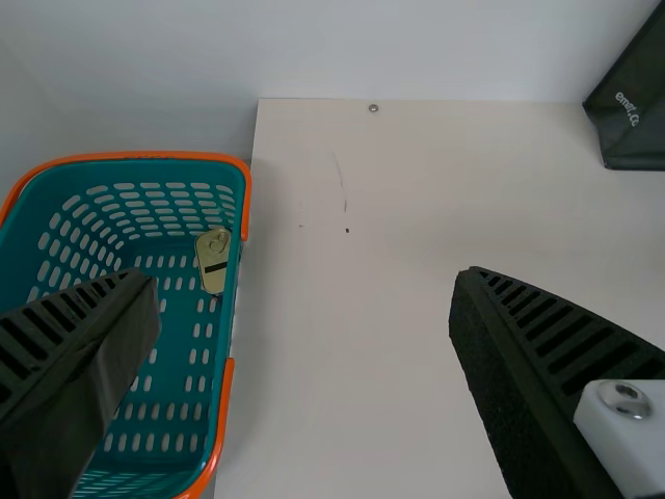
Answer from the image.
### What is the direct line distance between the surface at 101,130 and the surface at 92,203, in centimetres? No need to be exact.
Approximately 18 centimetres

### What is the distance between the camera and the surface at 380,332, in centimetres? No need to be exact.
Approximately 45 centimetres

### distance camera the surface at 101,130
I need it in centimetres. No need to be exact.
Approximately 66 centimetres

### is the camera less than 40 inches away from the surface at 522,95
Yep

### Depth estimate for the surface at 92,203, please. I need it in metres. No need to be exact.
Approximately 0.54 metres

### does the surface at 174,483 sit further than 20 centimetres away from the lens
Yep

